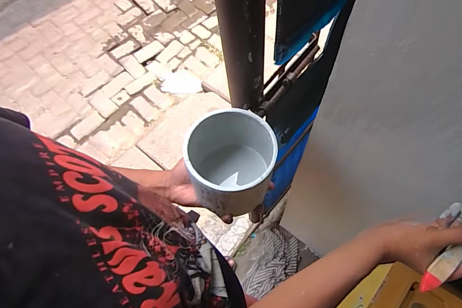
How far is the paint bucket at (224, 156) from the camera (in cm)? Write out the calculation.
Opposite edges: (233, 107), (233, 217)
Physical size ≈ 16.7 cm
Size in the image = 217 - 107 = 110 px
Focal length ≈ 300 px
Distance from the camera = focal length * physical size / size in the image = 300 * 16.7 / 110 = 45.5 cm
